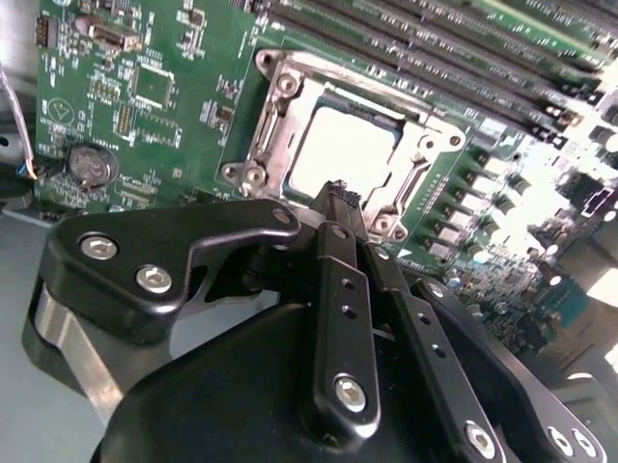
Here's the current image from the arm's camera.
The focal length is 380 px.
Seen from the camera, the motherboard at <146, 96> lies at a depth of 176 mm.
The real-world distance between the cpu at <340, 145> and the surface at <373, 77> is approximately 32 mm.
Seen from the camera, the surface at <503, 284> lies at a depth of 222 mm.
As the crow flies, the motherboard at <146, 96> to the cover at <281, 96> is 64 mm.
